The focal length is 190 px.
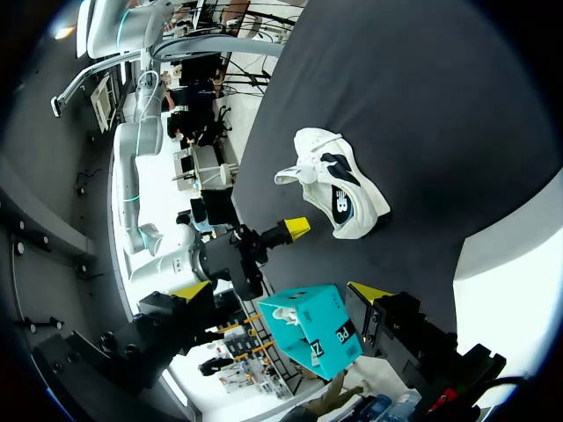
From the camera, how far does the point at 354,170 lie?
1.146 ft

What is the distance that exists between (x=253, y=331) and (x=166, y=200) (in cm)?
285.5

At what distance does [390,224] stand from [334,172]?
0.503ft

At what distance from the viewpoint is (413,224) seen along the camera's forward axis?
278mm

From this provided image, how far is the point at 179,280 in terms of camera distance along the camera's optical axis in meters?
0.263

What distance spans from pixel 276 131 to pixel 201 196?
1686mm

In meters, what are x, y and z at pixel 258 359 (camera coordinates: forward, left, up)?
(2.430, 0.366, -2.422)

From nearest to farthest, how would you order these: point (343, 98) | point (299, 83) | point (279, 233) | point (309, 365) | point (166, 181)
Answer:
point (279, 233) → point (343, 98) → point (299, 83) → point (309, 365) → point (166, 181)

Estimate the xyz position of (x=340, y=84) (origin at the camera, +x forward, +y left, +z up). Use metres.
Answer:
(0.318, -0.134, 0.287)

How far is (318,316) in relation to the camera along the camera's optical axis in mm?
459

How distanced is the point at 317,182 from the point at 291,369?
3.960m

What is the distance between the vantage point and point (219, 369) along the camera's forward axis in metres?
1.812

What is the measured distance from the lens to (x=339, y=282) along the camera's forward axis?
0.501 meters

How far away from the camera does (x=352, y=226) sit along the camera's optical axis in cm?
30.5

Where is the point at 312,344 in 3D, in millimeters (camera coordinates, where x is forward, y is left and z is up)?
(417, -90, -354)

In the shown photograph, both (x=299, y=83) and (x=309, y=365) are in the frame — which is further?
(x=309, y=365)

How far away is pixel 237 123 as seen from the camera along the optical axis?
9.197ft

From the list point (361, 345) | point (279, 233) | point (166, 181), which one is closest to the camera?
point (279, 233)

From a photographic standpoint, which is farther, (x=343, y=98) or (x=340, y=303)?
(x=340, y=303)

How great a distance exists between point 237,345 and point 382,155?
302.5 centimetres

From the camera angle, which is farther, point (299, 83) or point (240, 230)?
point (299, 83)

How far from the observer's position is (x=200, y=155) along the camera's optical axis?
351.8cm

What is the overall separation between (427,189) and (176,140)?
4.508 meters
